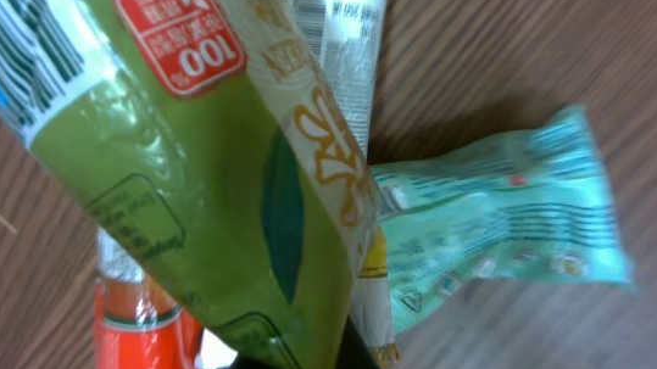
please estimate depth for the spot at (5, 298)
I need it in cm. Roughly 23.1cm.
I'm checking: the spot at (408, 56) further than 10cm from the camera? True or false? True
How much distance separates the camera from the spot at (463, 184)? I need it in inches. The spot at (463, 184) sits about 6.5in away.
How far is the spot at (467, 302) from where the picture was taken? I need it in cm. Around 21.0cm.
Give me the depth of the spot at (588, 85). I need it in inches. Around 7.2in.
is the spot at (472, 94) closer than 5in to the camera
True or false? False
